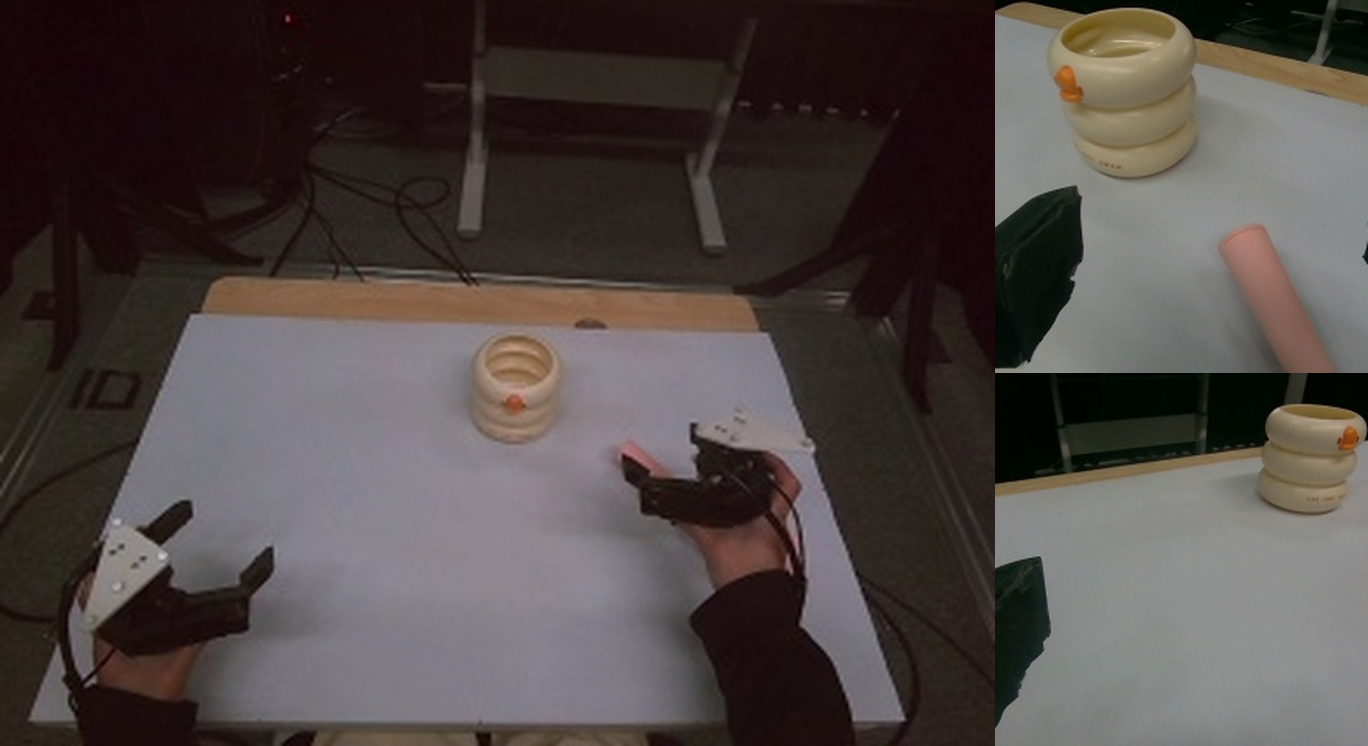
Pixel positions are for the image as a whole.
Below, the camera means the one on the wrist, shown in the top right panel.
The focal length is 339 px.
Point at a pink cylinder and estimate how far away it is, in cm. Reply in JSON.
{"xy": [1274, 300], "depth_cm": 16.9}
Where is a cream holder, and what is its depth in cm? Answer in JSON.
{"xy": [1123, 87], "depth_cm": 20.6}
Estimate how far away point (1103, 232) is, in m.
0.236
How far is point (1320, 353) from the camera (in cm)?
15.3
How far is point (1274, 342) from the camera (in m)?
0.161
